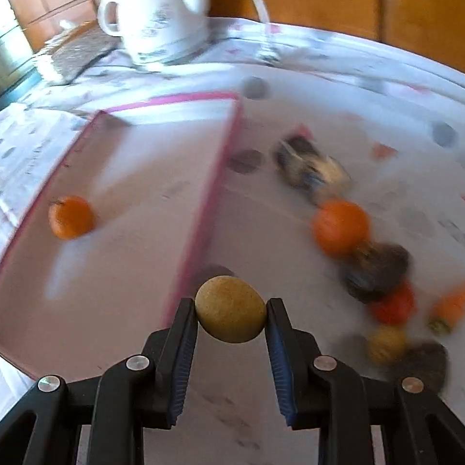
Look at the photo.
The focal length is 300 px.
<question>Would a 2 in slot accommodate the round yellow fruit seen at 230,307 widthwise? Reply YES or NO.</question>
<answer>YES</answer>
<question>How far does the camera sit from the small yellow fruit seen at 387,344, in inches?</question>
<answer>Roughly 5.8 in.</answer>
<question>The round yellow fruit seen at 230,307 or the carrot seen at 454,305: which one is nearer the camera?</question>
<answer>That's the round yellow fruit.</answer>
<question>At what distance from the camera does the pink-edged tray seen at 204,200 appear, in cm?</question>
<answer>Approximately 21.2 cm.</answer>
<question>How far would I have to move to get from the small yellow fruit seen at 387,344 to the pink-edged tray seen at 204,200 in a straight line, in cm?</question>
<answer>15.5 cm or so.</answer>
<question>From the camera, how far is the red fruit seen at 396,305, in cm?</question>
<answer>The camera is 15.8 cm from the red fruit seen at 396,305.</answer>
